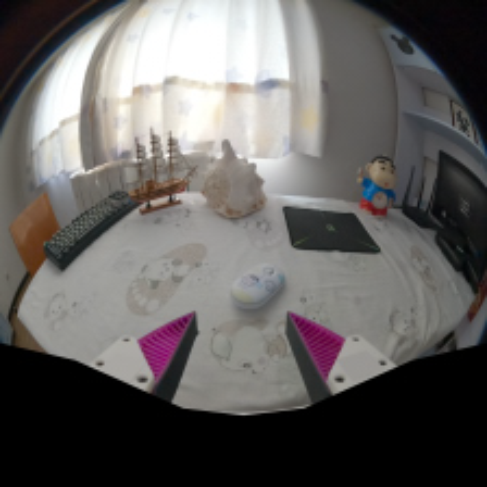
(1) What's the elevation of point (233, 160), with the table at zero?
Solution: 13.3 cm.
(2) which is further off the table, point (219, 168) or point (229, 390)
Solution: Point (219, 168).
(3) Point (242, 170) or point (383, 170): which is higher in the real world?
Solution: Point (383, 170).
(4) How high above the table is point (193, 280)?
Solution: 0.0 cm.
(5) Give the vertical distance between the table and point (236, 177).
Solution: 9.8 cm.
